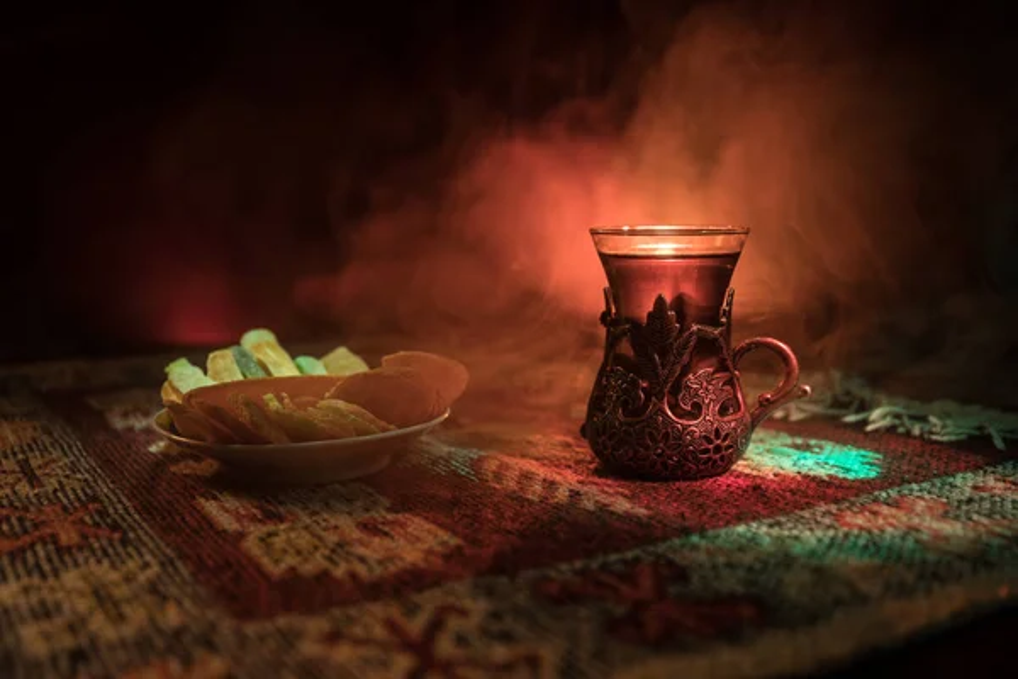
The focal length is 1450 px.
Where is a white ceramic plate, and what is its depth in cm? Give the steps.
Pixel: (304, 455)
Opposite edges: (158, 432), (436, 425)
Apparent span = √((436 - 158)² + (432 - 425)²) = 278 px
Physical span ≈ 11.2 cm
Distance from the camera = focal length × physical span / apparent span = 1450 × 11.2 / 278 = 58.4 cm
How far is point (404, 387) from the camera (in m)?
0.606
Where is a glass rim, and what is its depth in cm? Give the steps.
Pixel: (671, 230)
Opposite edges: (591, 230), (749, 230)
Apparent span = 749 - 591 = 158 px
Physical span ≈ 6.5 cm
Distance from the camera = focal length × physical span / apparent span = 1450 × 6.5 / 158 = 59.7 cm
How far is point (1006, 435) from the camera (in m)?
0.671
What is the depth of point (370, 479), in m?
0.611
